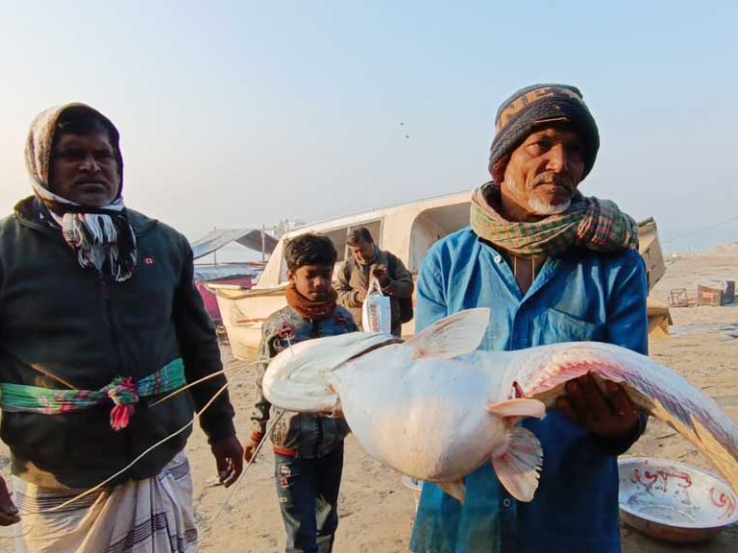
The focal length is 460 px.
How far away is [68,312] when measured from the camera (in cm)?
192

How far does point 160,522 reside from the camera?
207 cm

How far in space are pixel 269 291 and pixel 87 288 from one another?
5596mm

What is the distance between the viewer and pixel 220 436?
2452mm

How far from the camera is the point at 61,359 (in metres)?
1.90

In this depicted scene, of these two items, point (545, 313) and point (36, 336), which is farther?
point (36, 336)

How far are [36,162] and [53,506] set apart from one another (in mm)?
1355

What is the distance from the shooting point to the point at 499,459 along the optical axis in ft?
3.84

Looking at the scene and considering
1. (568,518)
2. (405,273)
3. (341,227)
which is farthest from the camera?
(341,227)

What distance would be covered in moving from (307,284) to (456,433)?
71.4 inches

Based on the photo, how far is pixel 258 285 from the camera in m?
9.21

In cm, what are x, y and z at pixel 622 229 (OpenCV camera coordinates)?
(79, -14, 136)

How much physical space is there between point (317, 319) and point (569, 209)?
1.70m

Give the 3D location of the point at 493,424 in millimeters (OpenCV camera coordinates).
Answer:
(311, 368, 1115)

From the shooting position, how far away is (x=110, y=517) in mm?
1975

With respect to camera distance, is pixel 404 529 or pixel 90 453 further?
pixel 404 529

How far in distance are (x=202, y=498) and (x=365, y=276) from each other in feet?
8.25

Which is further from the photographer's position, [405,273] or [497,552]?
[405,273]

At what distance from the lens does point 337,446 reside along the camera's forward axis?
279 cm

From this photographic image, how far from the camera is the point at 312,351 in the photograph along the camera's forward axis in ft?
4.58

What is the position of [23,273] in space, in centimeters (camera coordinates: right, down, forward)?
(-129, -1, 190)

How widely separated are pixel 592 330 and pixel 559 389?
0.34 metres

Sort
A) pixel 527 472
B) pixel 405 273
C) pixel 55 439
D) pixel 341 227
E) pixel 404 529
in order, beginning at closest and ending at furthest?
pixel 527 472
pixel 55 439
pixel 404 529
pixel 405 273
pixel 341 227
